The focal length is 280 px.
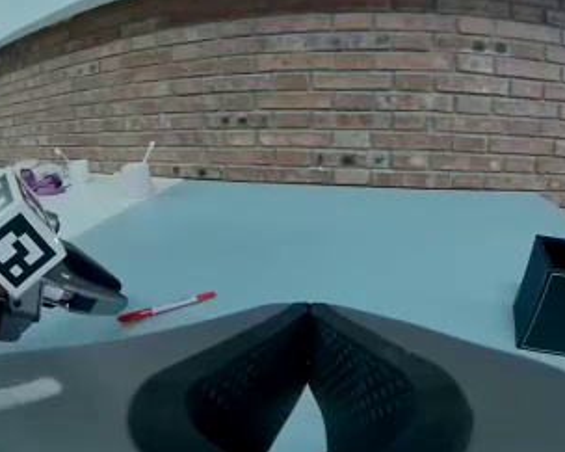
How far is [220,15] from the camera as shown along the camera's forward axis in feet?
2.323

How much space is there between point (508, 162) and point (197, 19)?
1.072 m

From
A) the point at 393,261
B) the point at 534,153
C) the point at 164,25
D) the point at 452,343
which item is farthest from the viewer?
the point at 164,25

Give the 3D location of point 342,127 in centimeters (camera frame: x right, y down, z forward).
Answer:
(17.4, -28.3, 76.6)

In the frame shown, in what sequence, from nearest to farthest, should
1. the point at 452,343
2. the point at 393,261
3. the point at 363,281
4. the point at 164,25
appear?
the point at 452,343
the point at 363,281
the point at 393,261
the point at 164,25

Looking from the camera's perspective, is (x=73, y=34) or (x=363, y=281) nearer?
(x=363, y=281)

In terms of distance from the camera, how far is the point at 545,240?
0.270 m

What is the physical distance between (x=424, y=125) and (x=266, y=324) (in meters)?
0.793

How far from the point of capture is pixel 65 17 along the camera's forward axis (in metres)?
0.786

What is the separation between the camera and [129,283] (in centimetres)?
44.3

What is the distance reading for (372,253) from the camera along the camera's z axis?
0.491 meters

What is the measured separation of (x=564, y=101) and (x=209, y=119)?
1.131m

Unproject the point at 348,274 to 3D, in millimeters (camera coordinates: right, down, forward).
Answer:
(103, 79, 445)

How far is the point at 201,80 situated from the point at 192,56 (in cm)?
8.7

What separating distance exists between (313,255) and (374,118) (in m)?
0.472

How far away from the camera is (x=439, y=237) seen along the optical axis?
519mm

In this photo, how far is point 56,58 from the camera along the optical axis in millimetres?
925

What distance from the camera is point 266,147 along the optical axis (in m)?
0.854

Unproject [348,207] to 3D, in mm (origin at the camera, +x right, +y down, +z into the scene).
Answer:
(163, -44, 686)

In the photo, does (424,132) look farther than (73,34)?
No

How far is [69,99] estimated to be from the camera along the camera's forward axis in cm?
98.7

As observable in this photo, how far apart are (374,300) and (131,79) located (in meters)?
1.046

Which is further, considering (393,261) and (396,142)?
(396,142)
